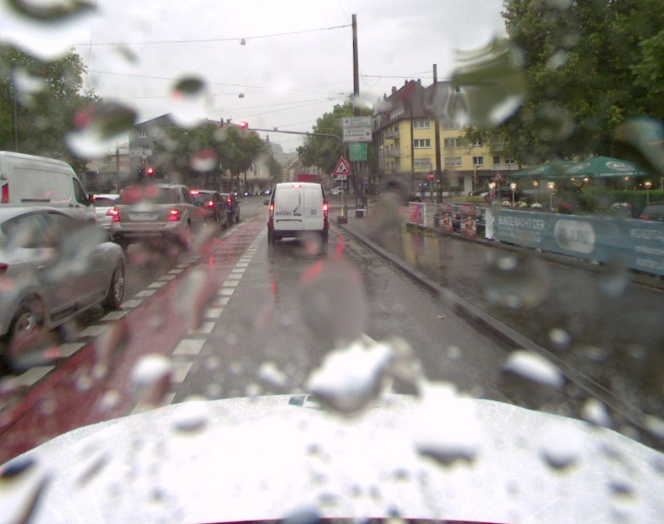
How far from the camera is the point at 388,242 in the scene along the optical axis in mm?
32380

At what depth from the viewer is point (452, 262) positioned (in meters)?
10.4

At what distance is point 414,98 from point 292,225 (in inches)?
750

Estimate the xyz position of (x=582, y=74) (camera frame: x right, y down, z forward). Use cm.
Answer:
(1424, -1060, 2991)

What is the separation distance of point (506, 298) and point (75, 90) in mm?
63323

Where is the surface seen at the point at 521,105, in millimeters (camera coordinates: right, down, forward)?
(12094, -9936, 33864)

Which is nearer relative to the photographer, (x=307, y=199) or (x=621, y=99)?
(x=307, y=199)

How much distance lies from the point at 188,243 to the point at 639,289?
32.8 ft

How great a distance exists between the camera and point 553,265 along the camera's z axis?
1003 centimetres

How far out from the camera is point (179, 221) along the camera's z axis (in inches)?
536

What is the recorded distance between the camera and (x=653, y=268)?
297 inches

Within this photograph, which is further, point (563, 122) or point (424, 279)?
point (563, 122)

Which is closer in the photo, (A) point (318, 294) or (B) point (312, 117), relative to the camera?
(A) point (318, 294)

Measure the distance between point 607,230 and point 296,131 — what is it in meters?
25.2

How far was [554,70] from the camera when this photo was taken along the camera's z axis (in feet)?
97.4

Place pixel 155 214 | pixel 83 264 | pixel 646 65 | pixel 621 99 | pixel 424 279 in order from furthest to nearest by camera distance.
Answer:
pixel 621 99 > pixel 155 214 > pixel 646 65 > pixel 424 279 > pixel 83 264

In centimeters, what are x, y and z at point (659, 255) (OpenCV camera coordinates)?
(437, -11, 737)

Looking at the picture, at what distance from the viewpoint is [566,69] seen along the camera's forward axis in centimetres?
2987

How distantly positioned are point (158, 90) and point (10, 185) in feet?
80.3

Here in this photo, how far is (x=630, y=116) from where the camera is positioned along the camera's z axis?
3026 centimetres

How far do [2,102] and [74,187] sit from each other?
53.5 m

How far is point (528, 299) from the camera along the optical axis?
688 cm

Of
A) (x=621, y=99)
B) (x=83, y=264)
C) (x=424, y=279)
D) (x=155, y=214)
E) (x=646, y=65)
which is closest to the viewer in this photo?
(x=83, y=264)
